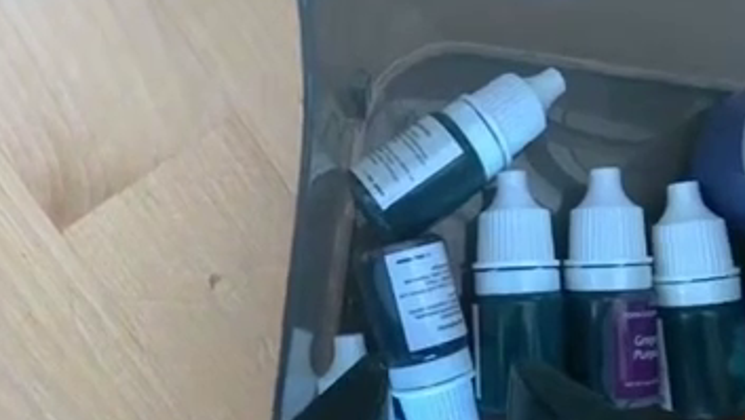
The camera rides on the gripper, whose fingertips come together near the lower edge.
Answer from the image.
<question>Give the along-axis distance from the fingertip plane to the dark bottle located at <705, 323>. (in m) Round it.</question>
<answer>0.03</answer>
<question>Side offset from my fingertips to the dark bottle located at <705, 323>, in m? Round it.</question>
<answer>right: 0.05</answer>
